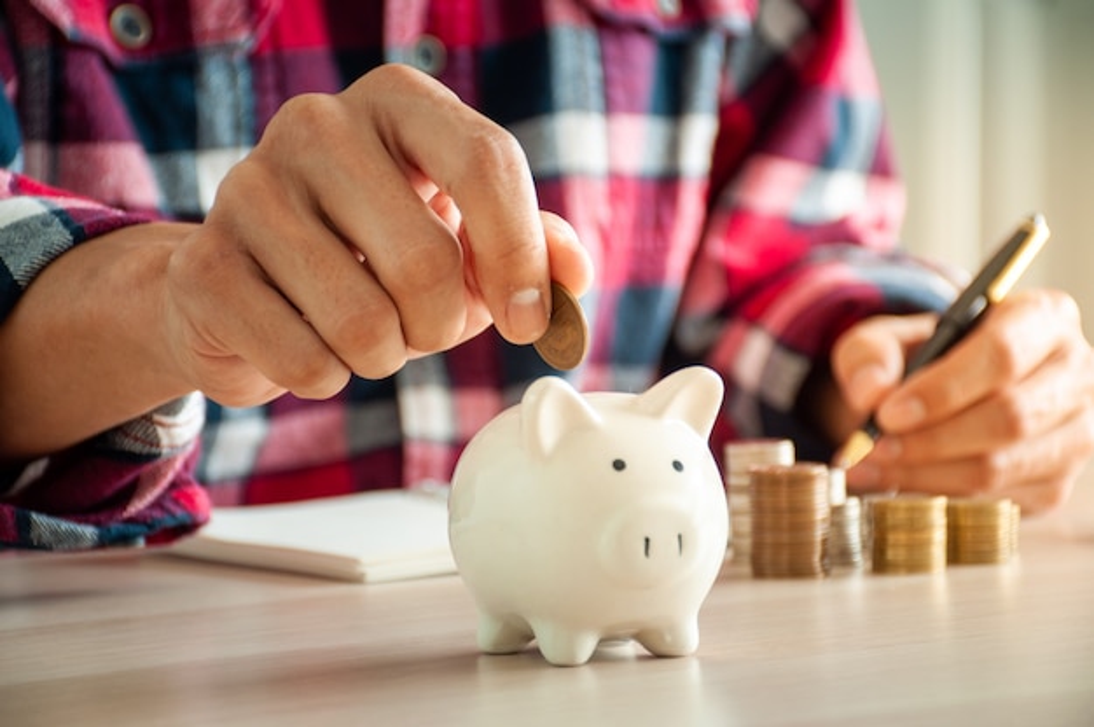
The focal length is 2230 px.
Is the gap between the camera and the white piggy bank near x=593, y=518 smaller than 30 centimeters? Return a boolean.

false

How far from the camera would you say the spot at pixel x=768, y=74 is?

120.4 centimeters, roughly.

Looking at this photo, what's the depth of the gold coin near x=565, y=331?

It's 61.3 centimeters away.

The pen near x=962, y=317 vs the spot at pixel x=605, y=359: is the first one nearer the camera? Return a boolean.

true

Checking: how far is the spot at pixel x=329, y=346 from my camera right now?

That's 62.8 centimeters.

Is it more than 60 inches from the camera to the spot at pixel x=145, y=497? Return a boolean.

false

